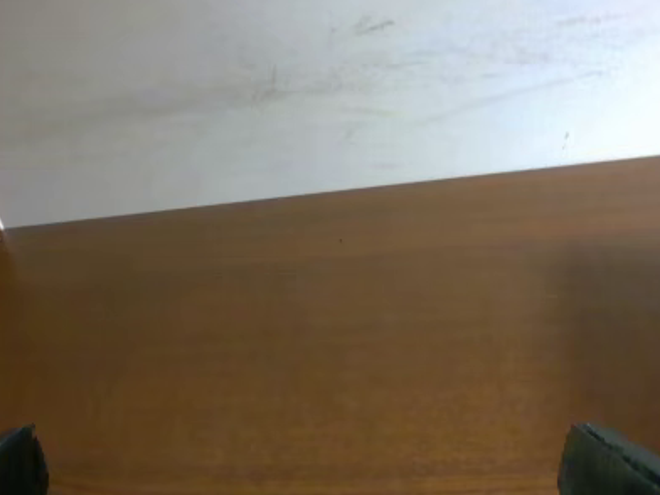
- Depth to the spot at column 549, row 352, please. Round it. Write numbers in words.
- Thirty-five centimetres
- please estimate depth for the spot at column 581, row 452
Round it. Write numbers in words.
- Nine centimetres
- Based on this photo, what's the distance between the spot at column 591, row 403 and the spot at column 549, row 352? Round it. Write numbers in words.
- Five centimetres
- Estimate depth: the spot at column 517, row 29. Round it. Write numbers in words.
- Fifty-three centimetres
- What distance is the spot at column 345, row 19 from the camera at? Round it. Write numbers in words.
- Fifty-four centimetres
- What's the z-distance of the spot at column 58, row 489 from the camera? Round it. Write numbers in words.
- Thirty-one centimetres
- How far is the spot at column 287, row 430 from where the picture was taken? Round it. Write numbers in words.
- Thirty-three centimetres
